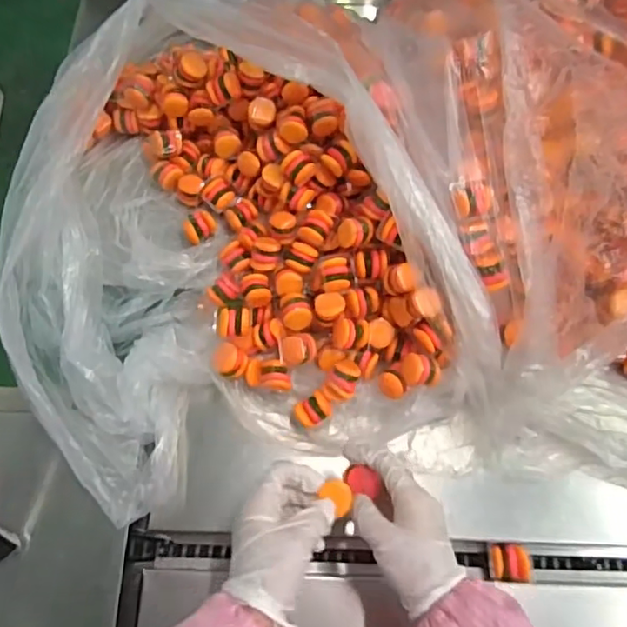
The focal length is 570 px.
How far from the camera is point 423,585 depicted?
42.8cm

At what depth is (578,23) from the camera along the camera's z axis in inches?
22.84

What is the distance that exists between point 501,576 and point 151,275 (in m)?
0.44

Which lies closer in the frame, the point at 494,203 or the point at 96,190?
the point at 494,203

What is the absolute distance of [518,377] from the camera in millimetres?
539

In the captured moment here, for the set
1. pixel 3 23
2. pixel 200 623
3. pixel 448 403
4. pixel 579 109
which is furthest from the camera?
pixel 3 23

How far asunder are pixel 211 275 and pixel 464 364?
274 millimetres

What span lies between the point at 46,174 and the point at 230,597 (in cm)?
37.5

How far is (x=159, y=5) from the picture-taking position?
0.54m

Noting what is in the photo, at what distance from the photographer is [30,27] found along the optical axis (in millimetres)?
1922

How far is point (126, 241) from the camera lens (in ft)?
1.94

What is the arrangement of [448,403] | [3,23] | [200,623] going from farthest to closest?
[3,23] → [448,403] → [200,623]

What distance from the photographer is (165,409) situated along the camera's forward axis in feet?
1.76

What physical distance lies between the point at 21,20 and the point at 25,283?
1851mm

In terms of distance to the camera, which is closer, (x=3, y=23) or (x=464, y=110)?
(x=464, y=110)

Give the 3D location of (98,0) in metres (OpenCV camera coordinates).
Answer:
(-0.297, -0.433, 0.738)

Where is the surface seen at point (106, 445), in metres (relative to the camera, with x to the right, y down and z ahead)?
(-0.190, 0.120, 0.519)

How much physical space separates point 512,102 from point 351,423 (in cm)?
34.4

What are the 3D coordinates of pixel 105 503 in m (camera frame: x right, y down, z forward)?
(-0.179, 0.161, 0.490)

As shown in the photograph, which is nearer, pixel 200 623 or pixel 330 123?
pixel 200 623

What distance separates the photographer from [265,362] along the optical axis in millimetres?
573

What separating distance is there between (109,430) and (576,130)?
0.50 metres

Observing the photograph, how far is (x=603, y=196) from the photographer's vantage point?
51.3 centimetres
